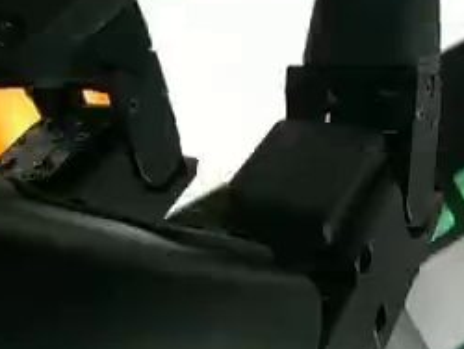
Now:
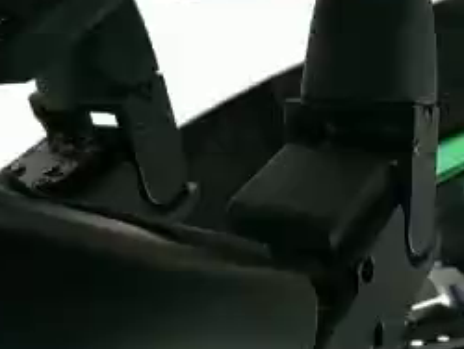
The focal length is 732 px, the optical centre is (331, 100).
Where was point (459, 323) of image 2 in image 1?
out of view
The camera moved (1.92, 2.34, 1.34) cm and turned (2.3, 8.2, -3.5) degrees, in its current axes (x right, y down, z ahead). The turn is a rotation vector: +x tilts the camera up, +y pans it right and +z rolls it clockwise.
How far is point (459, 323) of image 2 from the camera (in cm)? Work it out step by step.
Same point in image 1: out of view, so can't triangulate
Estimated depth ≈ 523.9 cm
